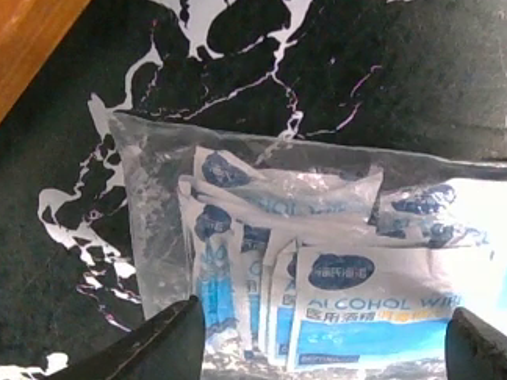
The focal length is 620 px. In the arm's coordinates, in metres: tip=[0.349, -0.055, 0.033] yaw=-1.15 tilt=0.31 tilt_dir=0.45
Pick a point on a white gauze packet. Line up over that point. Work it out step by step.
White gauze packet: at (376, 305)
Spot straight below the gripper: (321, 303)
Error right in the picture ~ 0.014 m
Error up in the picture ~ -0.001 m
Picture right, in the arm's axes = (cos(yaw), sin(yaw)) = (cos(-1.15), sin(-1.15)) = (0.408, -0.913)
Picture up, in the arm's axes = (-sin(yaw), cos(yaw)) = (0.913, 0.408)
Move = error right * picture right + error up * picture up = 0.014 * (0.408, -0.913) + (-0.001) * (0.913, 0.408) = (0.005, -0.013) m
New position = tip + move = (0.349, -0.055) + (0.005, -0.013) = (0.354, -0.068) m
Length of the move = sqrt(0.005**2 + (-0.013)**2) = 0.014 m
Lined up to begin with (within 0.02 m)? 0.014 < 0.02, so yes
